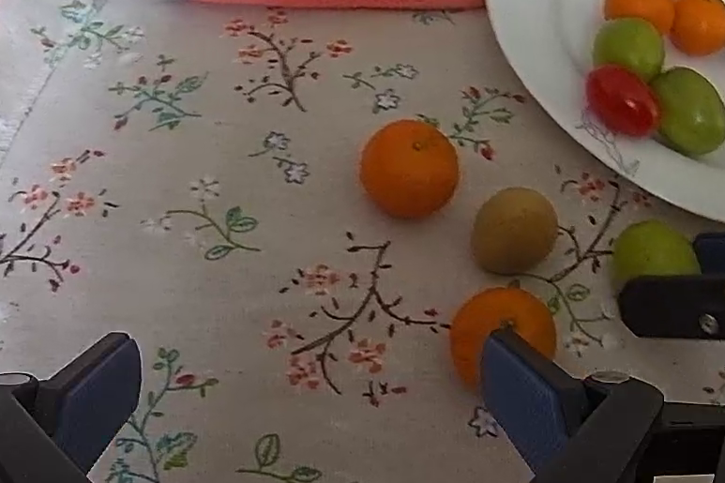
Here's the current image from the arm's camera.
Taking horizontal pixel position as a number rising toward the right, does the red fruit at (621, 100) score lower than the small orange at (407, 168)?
No
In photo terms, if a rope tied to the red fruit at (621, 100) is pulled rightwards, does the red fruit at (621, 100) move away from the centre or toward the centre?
Away from the centre
